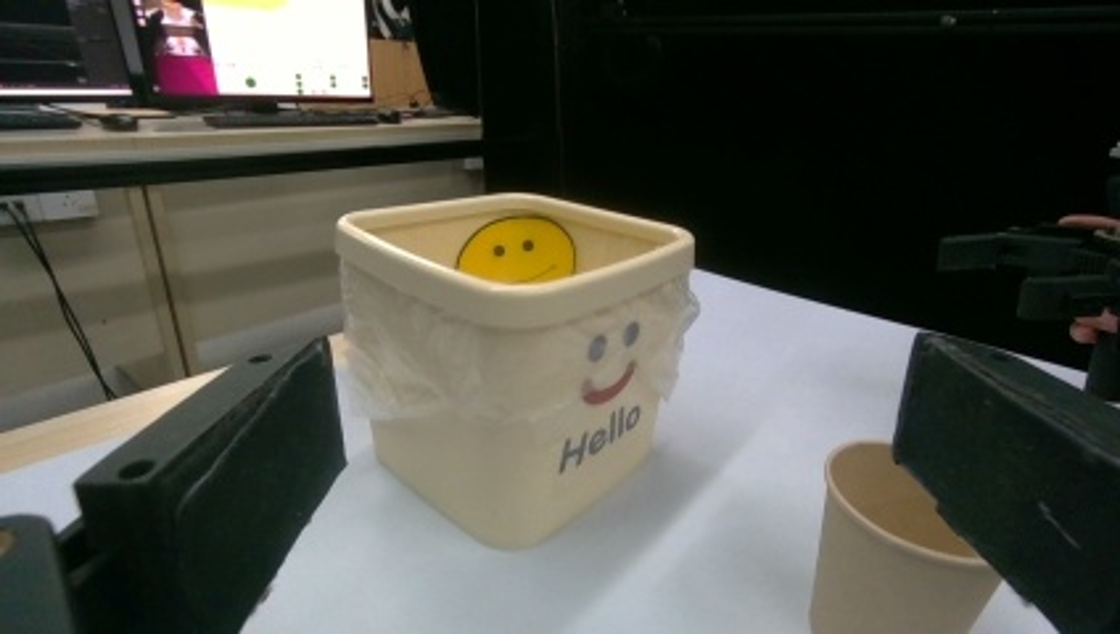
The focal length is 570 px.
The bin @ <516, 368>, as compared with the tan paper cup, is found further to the left in the image.
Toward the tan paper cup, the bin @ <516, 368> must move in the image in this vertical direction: down.
